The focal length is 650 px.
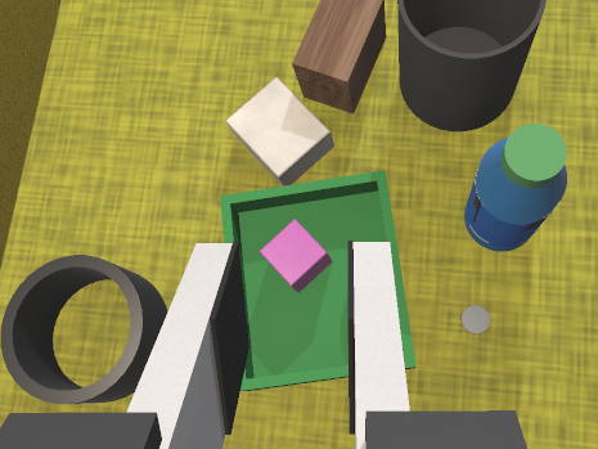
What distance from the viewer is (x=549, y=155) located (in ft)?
1.02

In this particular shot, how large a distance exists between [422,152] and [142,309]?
21.5 cm

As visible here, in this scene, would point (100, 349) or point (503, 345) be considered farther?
point (100, 349)

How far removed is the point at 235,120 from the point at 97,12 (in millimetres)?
168

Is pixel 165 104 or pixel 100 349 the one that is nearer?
pixel 100 349

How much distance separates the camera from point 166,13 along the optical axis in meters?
0.51

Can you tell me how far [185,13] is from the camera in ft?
1.68

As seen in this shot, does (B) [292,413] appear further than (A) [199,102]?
No

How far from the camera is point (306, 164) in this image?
0.45m

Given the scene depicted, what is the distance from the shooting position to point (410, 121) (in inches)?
18.10

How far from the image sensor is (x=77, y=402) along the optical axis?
0.40 meters

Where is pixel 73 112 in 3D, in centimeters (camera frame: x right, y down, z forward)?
(-17.0, -8.5, 50.4)

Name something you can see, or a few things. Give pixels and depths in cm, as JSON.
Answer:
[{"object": "block", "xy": [296, 256], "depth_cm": 41.3}, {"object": "bottle", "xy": [516, 187], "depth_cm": 32.8}, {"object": "coin", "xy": [475, 319], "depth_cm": 41.7}, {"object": "mug", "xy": [461, 77], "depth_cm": 37.5}, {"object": "tray", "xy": [320, 305], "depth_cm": 43.4}]

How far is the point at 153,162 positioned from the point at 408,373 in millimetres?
236

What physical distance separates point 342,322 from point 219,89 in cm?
19.7

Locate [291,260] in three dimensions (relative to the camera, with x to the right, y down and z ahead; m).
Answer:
(-0.005, 0.023, 0.413)

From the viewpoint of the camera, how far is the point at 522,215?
342mm

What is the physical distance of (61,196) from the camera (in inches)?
19.22
